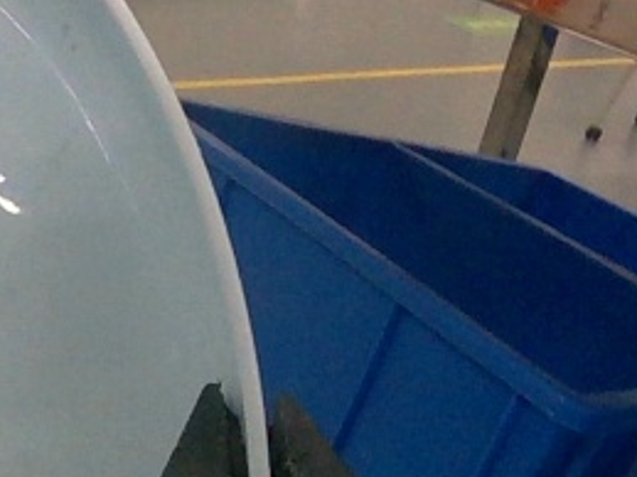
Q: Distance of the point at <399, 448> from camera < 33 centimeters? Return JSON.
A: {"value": false}
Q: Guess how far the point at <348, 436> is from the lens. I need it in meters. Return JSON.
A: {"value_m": 0.696}
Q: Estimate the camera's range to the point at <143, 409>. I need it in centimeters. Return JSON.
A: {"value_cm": 10.2}
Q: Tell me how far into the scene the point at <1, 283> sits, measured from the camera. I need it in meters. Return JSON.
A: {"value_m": 0.115}
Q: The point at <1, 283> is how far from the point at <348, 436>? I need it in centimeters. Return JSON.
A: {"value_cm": 59.8}
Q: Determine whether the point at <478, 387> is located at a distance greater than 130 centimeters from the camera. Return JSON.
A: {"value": false}
